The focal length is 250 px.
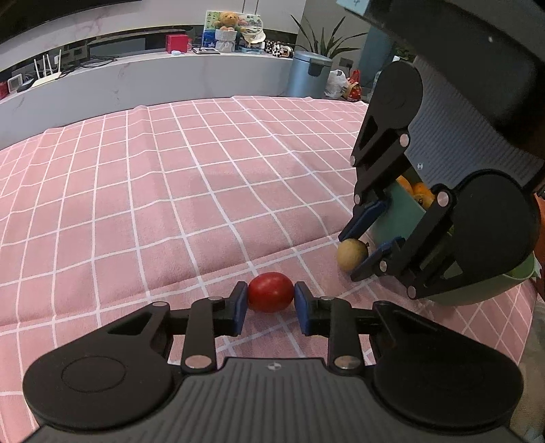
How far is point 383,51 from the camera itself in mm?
1964

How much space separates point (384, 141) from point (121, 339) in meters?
0.174

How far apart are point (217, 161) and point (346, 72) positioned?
239.8cm

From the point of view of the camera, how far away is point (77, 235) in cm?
16.7

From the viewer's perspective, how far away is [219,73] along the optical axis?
1.362m

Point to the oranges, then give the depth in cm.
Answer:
(420,190), 24.6 cm

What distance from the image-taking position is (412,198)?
145 millimetres

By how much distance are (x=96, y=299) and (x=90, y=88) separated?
4.997 feet

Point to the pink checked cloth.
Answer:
(136, 204)

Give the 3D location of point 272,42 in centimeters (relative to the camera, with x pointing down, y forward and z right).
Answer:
(-136.0, 150.9, -1.4)

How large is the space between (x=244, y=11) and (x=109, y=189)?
1830mm

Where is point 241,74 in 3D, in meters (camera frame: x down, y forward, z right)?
(-0.999, 1.430, -0.217)

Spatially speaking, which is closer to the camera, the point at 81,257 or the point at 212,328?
the point at 212,328

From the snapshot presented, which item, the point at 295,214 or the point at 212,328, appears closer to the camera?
the point at 212,328

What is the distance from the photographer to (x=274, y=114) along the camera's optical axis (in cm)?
39.7

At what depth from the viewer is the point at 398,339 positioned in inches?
2.68

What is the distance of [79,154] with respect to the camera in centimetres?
24.2

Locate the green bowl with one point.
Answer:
(477, 292)

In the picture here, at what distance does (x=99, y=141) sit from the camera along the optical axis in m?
0.266

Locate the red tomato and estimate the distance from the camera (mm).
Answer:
[270,296], 143 mm

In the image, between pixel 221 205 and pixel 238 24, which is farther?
pixel 238 24
